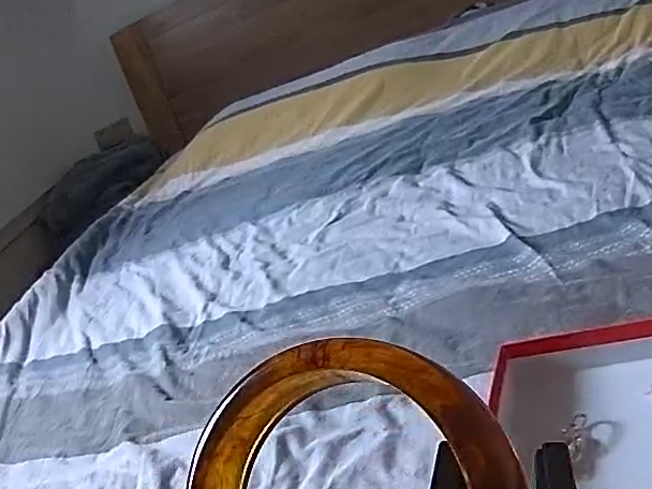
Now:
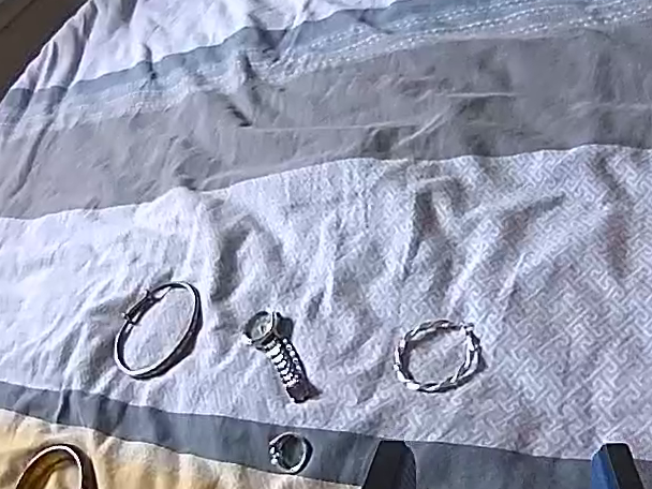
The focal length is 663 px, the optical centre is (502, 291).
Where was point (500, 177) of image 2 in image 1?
[326, 422]
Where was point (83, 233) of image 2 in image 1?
[58, 473]
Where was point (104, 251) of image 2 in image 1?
[77, 485]
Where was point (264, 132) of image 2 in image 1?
[182, 404]
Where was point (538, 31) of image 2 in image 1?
[357, 322]
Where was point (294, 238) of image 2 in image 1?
hidden
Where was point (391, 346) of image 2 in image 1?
out of view
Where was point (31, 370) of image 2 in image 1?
out of view
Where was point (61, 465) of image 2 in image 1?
out of view
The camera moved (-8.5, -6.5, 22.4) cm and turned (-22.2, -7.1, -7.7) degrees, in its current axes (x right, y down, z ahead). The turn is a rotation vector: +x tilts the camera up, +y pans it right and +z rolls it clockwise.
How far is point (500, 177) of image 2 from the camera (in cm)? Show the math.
Match in image 1: (326, 422)
Lens distortion: too large to triangulate
Estimated depth ≈ 37.4 cm
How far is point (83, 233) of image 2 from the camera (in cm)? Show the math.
Match in image 1: (58, 473)
Lens distortion: too large to triangulate
Estimated depth ≈ 48.5 cm
